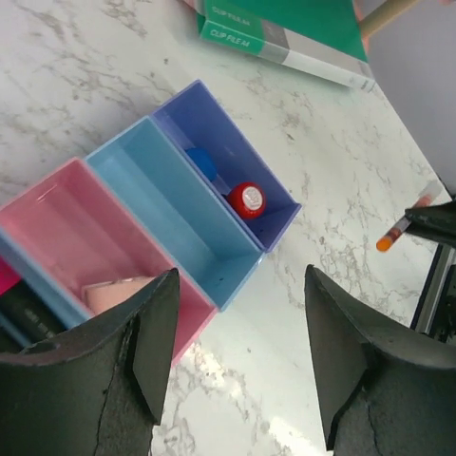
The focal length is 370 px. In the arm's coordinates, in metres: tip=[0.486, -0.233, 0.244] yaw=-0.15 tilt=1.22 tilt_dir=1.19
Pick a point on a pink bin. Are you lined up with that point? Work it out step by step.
Pink bin: pixel (66, 220)
Going straight down, the gripper lands at: (107, 309)
Offset right in the picture: about -0.043 m
Offset up in the picture: about 0.075 m
Picture right, in the arm's axes = (cos(yaw), sin(yaw)) = (cos(-0.15), sin(-0.15)) = (0.989, -0.149)
Picture up, in the arm's axes = (-sin(yaw), cos(yaw)) = (0.149, 0.989)
Move = offset right * picture right + offset up * picture up = -0.043 * (0.989, -0.149) + 0.075 * (0.149, 0.989) = (-0.031, 0.081) m
New position = tip + move = (0.486, -0.233) + (-0.031, 0.081) = (0.455, -0.152) m
Length of the move = sqrt((-0.031)^2 + 0.081^2) = 0.087 m
Lined up (within 0.02 m)? 0.087 >= 0.02, so no
